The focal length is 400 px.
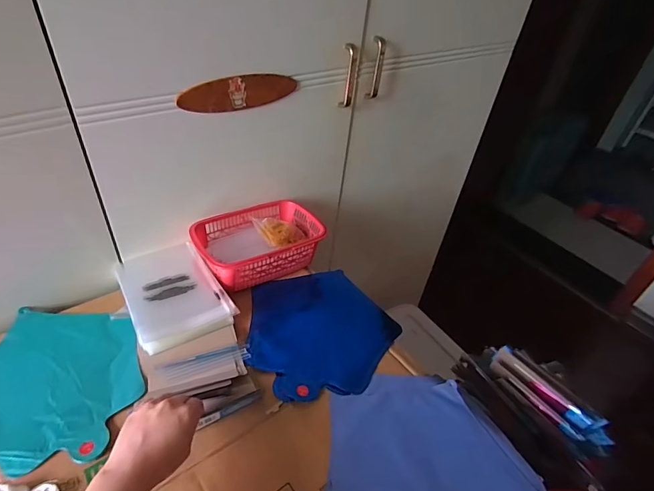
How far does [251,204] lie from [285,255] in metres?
0.155

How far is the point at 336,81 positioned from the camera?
715mm

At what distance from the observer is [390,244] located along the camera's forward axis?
177.7 centimetres

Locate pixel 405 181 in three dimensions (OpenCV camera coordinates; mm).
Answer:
(320, -263, 1688)

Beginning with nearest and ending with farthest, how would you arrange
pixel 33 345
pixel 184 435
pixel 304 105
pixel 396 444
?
pixel 184 435, pixel 396 444, pixel 33 345, pixel 304 105

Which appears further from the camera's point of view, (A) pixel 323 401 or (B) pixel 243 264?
(B) pixel 243 264

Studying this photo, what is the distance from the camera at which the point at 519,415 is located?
653mm

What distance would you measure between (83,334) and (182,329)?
0.492 feet

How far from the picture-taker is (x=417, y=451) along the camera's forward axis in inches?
19.28

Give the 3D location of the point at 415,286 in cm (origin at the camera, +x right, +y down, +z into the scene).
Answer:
(37.7, 17.9, 174.6)

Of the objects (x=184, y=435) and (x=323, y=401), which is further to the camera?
(x=323, y=401)

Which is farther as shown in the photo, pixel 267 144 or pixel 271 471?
pixel 267 144

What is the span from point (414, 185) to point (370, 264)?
1.282ft

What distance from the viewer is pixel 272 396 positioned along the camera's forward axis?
20.29 inches

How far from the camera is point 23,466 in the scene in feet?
1.366

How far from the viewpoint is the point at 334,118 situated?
76.2 centimetres

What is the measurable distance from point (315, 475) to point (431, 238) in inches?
53.15

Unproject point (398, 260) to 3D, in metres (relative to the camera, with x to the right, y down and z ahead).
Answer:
(0.307, 0.067, 1.771)

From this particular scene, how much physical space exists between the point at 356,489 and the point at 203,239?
0.449 metres

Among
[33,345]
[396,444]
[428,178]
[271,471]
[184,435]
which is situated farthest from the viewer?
[428,178]

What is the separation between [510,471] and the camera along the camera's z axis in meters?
0.483

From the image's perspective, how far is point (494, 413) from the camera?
0.673 m

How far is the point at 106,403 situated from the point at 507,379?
1.992 feet
